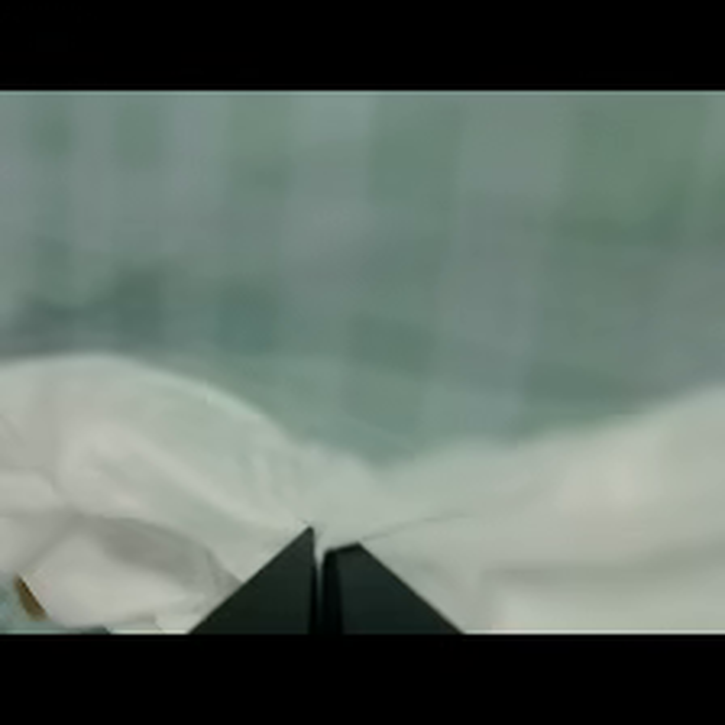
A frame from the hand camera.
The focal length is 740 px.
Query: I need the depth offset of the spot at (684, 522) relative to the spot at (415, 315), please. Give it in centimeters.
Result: -4.4
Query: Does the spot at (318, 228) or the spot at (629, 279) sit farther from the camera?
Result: spot at (318, 228)
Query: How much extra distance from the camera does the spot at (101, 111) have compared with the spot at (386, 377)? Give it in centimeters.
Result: 7.4
